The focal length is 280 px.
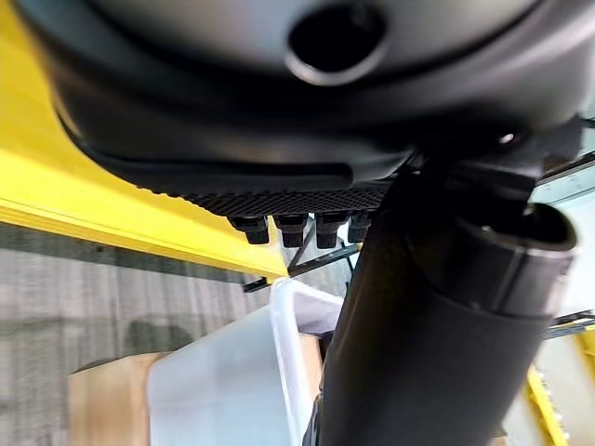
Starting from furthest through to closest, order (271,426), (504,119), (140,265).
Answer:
1. (140,265)
2. (271,426)
3. (504,119)

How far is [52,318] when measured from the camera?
0.472 metres

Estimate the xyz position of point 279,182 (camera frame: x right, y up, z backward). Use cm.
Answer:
(-0.7, 1.2, -6.7)

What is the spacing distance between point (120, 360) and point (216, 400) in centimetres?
18.7

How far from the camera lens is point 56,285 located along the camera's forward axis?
0.494 metres

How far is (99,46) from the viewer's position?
45 millimetres

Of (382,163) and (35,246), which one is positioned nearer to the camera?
(382,163)

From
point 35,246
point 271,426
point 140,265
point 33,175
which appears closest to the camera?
point 271,426

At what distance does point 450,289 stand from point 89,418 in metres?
0.595

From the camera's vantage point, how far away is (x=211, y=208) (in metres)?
0.086

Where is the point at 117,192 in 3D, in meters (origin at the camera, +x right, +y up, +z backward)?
(-0.337, 0.074, -0.499)

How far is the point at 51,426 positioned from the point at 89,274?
25.2cm

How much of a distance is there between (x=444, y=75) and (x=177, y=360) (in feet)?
1.587

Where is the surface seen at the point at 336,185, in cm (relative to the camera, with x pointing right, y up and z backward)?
(0.6, 1.2, -6.8)

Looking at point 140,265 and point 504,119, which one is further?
point 140,265

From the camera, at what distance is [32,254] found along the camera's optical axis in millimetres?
477

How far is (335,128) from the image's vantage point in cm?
5.6

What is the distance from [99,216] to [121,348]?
274 mm

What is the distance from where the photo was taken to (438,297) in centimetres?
5.9

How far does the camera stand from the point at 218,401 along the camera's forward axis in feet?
1.228

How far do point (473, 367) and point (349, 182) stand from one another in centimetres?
4.9

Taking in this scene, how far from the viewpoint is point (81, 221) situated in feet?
1.421

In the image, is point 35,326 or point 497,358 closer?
point 497,358
